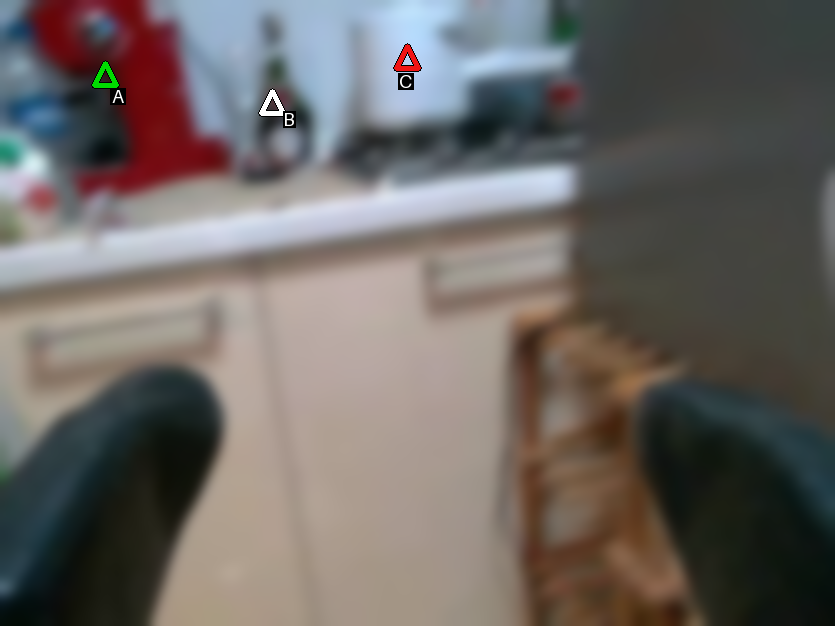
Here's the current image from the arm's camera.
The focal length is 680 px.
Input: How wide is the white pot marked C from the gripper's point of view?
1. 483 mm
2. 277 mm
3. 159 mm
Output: 3. 159 mm
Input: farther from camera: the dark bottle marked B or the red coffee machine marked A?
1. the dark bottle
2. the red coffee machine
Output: 1. the dark bottle
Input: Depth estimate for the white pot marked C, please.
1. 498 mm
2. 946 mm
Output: 2. 946 mm
